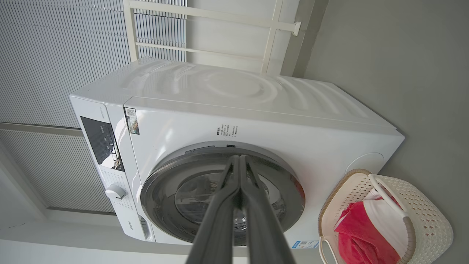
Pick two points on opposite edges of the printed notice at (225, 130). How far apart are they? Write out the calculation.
Physical size ≈ 4.8 cm
Edge pixels: (217, 129), (237, 132)
Size in pixels = √((237 − 217)² + (132 − 129)²) = 20 px
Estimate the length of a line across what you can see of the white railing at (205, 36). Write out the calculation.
Physical size ≈ 90.2 cm
Edge pixels: (127, 36), (274, 36)
Size in pixels = 274 − 127 = 147 px
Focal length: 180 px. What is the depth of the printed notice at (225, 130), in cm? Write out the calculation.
Distance = focal length × physical size ÷ size in pixels = 180 × 4.8 ÷ 20 = 43.2 cm
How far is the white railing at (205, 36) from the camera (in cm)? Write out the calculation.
Distance = focal length × physical size ÷ size in pixels = 180 × 90.2 ÷ 147 = 110.4 cm
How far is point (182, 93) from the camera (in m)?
0.482
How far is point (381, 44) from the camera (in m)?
0.555
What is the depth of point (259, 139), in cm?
43.9
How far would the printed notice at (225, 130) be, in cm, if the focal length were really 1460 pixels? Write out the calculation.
Distance = focal length × physical size ÷ size in pixels = 1460 × 4.8 ÷ 20 = 350.4 cm
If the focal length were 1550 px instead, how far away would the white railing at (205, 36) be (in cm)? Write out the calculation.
Distance = focal length × physical size ÷ size in pixels = 1550 × 90.2 ÷ 147 = 951.1 cm
